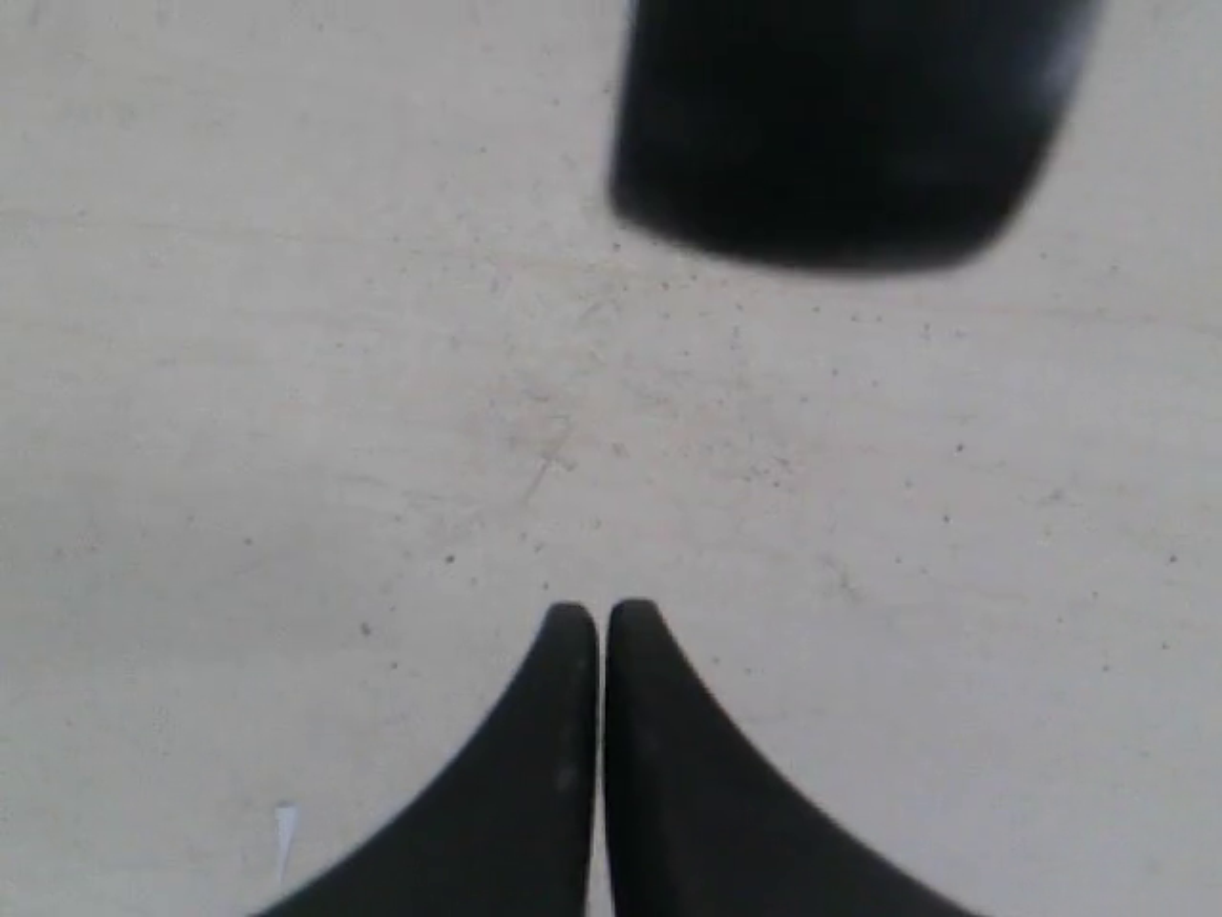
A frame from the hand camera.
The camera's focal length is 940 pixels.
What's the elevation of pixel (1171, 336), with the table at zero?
0.0 cm
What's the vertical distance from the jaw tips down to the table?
2.7 cm
